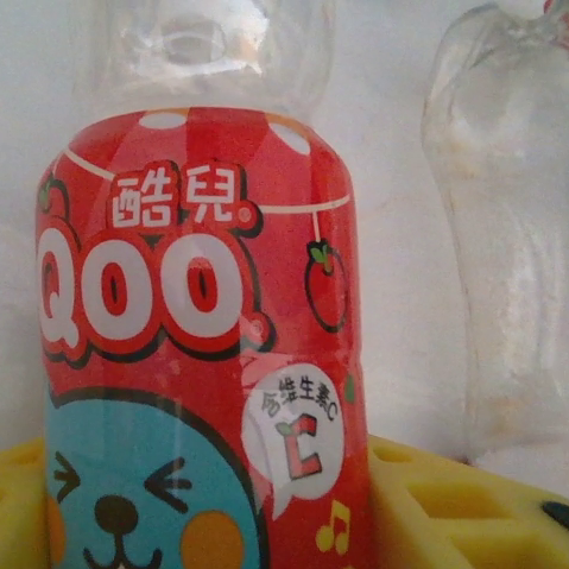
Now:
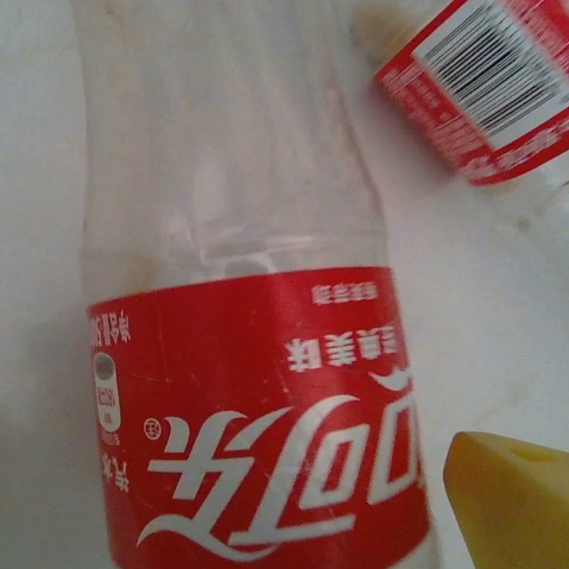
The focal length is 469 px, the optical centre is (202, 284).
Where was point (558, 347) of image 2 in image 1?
out of view
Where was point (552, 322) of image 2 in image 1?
out of view
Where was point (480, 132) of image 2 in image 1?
out of view
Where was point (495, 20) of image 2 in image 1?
out of view
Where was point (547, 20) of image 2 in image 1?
out of view
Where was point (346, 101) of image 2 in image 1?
out of view
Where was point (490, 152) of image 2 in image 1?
out of view
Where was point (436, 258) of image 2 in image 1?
out of view
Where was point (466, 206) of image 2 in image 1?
out of view
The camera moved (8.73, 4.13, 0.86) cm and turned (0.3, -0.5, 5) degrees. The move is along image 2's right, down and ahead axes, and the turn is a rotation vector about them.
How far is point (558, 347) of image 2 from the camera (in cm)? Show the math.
Same point in image 1: out of view, so can't triangulate
Estimated depth ≈ 15.4 cm
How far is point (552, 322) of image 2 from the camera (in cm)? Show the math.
Same point in image 1: out of view, so can't triangulate
Estimated depth ≈ 15.5 cm
